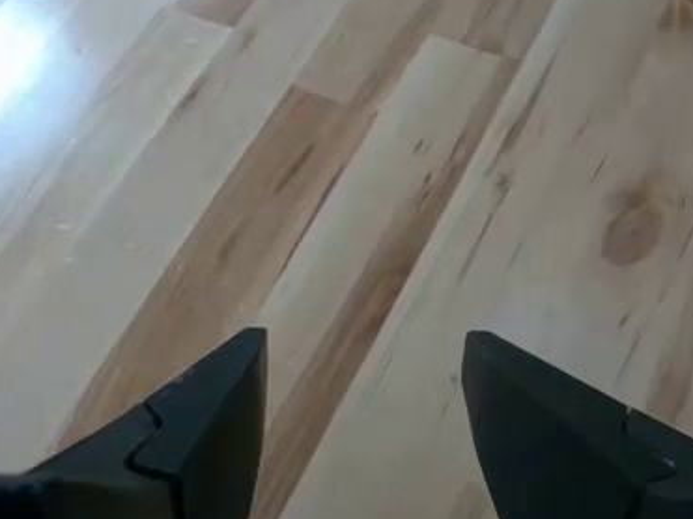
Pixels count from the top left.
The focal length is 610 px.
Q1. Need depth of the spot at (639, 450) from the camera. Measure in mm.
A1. Around 66mm.

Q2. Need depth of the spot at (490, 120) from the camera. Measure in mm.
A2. Around 249mm.

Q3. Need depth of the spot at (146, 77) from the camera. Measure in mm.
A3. Around 281mm.

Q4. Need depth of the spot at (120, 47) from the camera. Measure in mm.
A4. Around 291mm.

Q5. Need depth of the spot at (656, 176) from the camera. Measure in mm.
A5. Around 230mm.

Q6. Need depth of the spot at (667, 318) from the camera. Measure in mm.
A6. Around 209mm.

